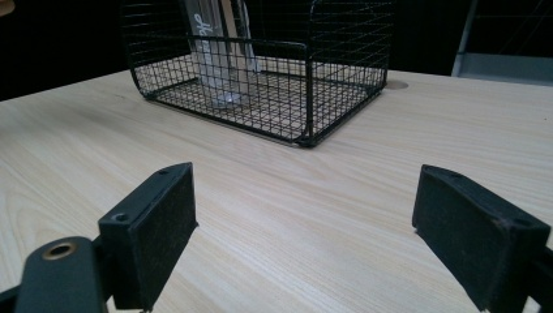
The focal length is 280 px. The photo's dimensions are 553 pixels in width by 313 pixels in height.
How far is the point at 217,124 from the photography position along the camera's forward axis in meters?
0.356

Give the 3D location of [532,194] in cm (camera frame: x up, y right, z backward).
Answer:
(-2.8, 18.8, -20.6)

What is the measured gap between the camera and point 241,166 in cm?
26.9

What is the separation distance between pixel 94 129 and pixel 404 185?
376mm

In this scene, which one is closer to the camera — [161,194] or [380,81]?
[161,194]

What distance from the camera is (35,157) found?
0.319 m

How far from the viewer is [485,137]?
28.2 centimetres

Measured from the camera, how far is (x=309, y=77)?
24.5cm

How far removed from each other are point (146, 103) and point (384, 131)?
35.5 cm

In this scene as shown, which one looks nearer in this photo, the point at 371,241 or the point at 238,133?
the point at 371,241

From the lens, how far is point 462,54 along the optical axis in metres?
1.825

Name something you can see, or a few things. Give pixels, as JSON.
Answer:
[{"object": "black wire basket", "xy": [339, 85]}]

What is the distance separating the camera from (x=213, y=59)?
1.161 ft

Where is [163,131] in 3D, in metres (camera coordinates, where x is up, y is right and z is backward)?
(0.031, -0.140, -0.352)

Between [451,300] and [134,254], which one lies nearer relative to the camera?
[134,254]

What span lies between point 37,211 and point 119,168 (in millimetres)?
73

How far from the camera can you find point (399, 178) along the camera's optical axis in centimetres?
23.6

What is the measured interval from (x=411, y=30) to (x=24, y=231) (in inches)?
90.89
